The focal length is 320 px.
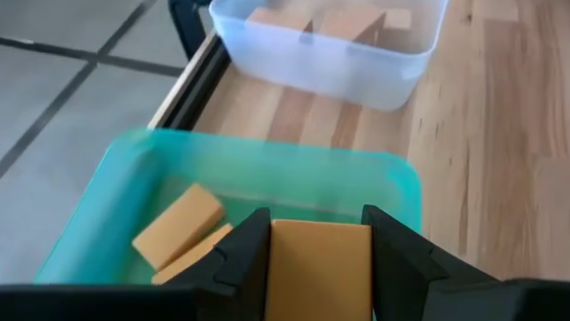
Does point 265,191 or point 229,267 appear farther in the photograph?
point 265,191

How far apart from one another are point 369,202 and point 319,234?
0.460 feet

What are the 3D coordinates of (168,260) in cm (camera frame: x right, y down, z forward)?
(-7.7, 6.6, 20.6)

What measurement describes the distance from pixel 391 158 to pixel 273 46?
5.91 inches

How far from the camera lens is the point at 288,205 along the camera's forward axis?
9.22 inches

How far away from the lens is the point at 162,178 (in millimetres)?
242

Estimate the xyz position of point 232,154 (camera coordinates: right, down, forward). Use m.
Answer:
(-0.035, -0.004, 0.210)

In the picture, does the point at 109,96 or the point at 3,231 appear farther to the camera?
the point at 109,96

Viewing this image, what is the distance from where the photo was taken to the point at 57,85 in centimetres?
166.7

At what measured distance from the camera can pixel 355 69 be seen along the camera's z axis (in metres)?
0.250

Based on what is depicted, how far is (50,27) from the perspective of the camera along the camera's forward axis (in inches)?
79.09

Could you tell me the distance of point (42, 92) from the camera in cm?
164.8

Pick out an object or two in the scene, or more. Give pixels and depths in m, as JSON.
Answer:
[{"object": "teal plastic bin", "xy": [401, 181], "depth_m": 0.176}]

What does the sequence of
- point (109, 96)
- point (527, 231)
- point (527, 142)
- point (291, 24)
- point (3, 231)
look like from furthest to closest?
point (109, 96) → point (3, 231) → point (291, 24) → point (527, 142) → point (527, 231)

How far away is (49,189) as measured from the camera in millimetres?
1300

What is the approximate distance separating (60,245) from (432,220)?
0.230 meters

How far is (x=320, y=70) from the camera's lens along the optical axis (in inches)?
10.56

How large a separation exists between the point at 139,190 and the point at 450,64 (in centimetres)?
29.4
